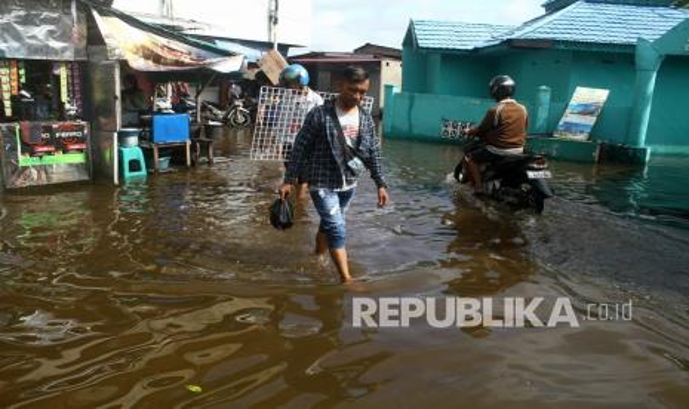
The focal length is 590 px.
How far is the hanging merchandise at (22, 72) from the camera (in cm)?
881.6
